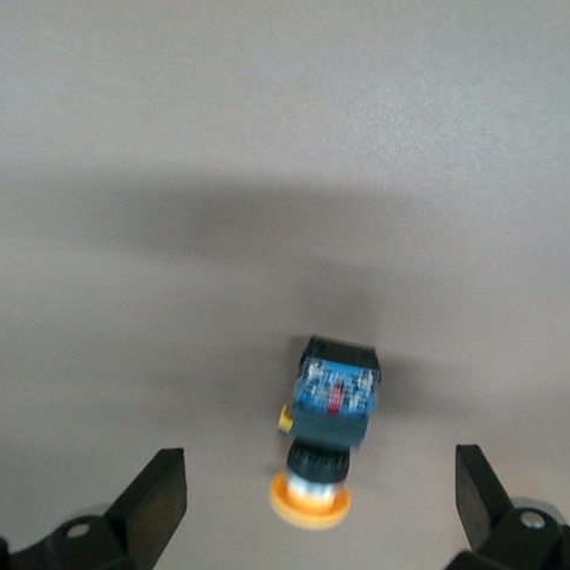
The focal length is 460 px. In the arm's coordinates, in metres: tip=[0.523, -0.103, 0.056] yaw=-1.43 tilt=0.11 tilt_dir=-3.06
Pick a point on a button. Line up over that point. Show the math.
Button: at (324, 437)
Going straight down, the gripper lands at: (324, 419)
Gap right in the image ≈ 0.000 m
Gap up in the image ≈ -0.008 m
Image right, in the arm's axes = (cos(yaw), sin(yaw)) = (cos(-1.43), sin(-1.43)) = (0.140, -0.990)
Image up, in the arm's axes = (-sin(yaw), cos(yaw)) = (0.990, 0.140)
Move = gap right × image right + gap up × image up = 0.000 × (0.140, -0.990) + (-0.008) × (0.990, 0.140) = (-0.008, -0.001) m
Goal = tip + move = (0.523, -0.103) + (-0.008, -0.001) = (0.515, -0.104) m
Distance to move = √((-0.008)² + (-0.001)²) = 0.008 m
Lined up already (within 0.02 m)? 0.008 < 0.02, so yes
